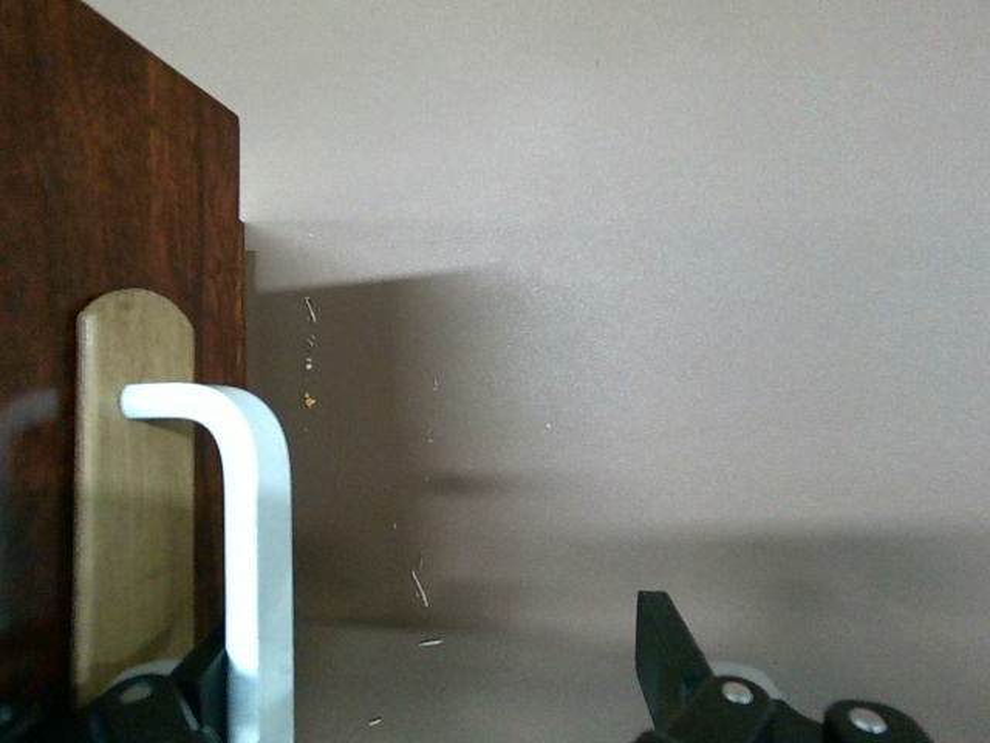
In which direction and by how much should the end effector translate sideways to align with the handle near [245, 429]?
Left by 4 cm
Where does the handle near [245, 429] lie vertically with respect to the gripper's line of approach, according to the wrist camera?
Up by 6 cm
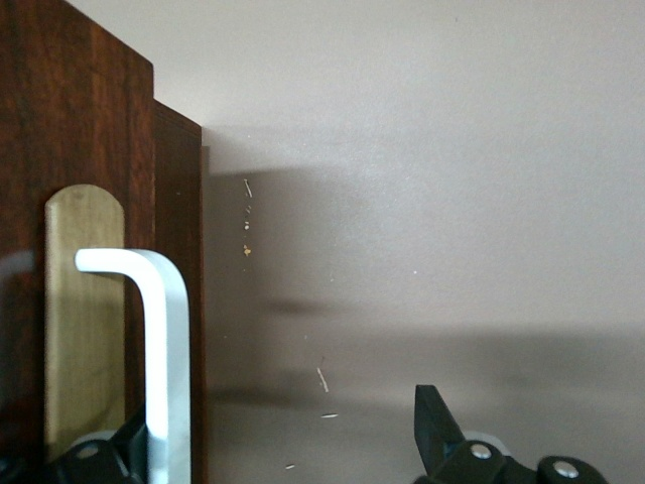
In which direction and by how much should the end effector translate sideways to align with the handle near [153, 272]?
Left by 4 cm
Where does the handle near [153, 272] lie vertically with respect to the gripper's line of approach, according to the wrist camera?
Up by 6 cm
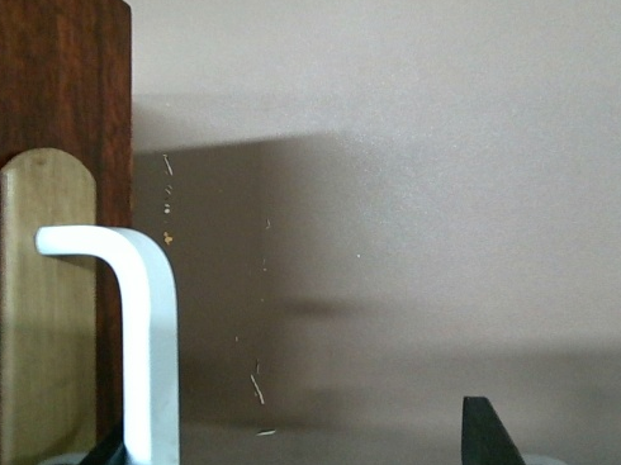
In which direction and by how much should the end effector translate sideways to align with the handle near [141, 267]?
Left by 4 cm
Where does the handle near [141, 267] lie vertically with respect to the gripper's line of approach, according to the wrist camera?
Up by 6 cm
